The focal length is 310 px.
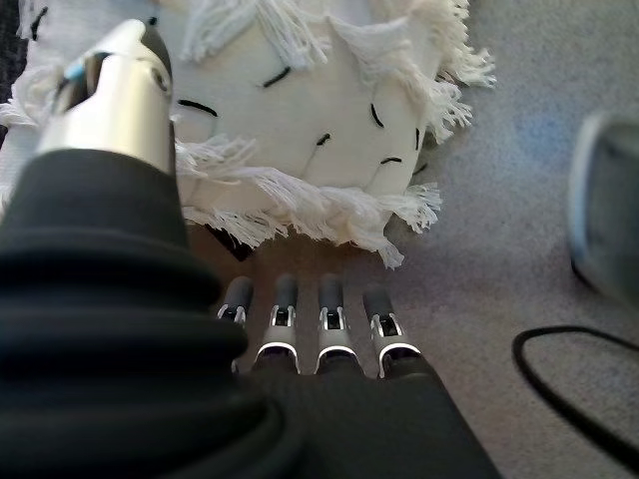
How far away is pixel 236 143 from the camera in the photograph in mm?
219

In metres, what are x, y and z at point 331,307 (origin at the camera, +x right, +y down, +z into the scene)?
(0.017, 0.044, 0.154)

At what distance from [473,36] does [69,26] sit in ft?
1.28

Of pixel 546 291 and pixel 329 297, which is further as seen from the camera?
pixel 546 291

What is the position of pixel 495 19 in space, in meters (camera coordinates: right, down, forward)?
(0.217, -0.220, 0.343)

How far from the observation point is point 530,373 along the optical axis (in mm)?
343

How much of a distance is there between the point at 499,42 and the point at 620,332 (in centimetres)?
31.7

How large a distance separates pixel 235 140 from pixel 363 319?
1.166 ft

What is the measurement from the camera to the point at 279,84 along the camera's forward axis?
21.6 centimetres

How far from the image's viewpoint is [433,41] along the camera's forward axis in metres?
0.29

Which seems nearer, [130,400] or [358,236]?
[130,400]

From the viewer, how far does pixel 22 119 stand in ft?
0.69

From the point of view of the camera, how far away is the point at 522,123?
1.093ft

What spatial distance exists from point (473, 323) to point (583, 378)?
0.10 metres

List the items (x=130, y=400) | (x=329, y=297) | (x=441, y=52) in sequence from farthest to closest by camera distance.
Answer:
(x=441, y=52), (x=329, y=297), (x=130, y=400)

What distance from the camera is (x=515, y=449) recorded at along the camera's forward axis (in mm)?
358

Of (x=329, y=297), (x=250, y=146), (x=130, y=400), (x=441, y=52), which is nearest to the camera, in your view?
(x=130, y=400)

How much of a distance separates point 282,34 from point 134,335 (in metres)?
0.21

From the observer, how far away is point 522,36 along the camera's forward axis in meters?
0.33

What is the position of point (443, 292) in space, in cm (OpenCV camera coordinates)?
(18.6, 9.2, 39.5)

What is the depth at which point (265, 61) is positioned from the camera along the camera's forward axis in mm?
206

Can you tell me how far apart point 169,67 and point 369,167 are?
0.24m

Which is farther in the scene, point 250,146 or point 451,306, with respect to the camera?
point 451,306
